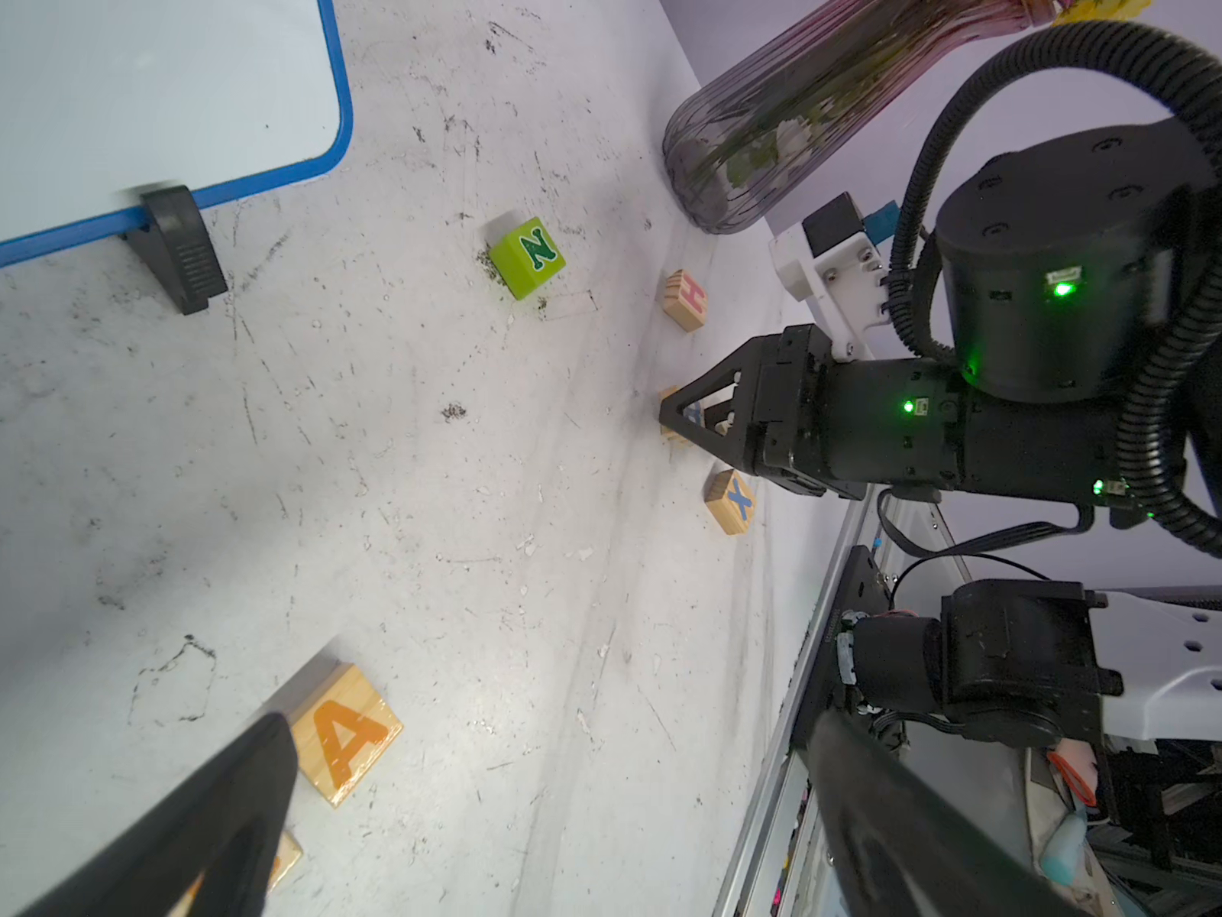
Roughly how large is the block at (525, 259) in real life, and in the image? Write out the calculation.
Physical size ≈ 3.3 cm
Edges: (501, 275), (553, 242)
Size in the image = √((553 − 501)² + (275 − 242)²) = 62 px
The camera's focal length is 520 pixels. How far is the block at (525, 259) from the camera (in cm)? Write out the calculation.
Distance from the camera = focal length × physical size ÷ size in the image = 520 × 3.3 ÷ 62 = 27.7 cm
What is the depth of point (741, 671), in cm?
33.3
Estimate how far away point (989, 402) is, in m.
0.212
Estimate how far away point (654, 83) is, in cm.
43.2
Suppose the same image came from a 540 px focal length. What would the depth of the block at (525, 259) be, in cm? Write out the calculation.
Distance from the camera = focal length × physical size ÷ size in the image = 540 × 3.3 ÷ 62 = 28.7 cm
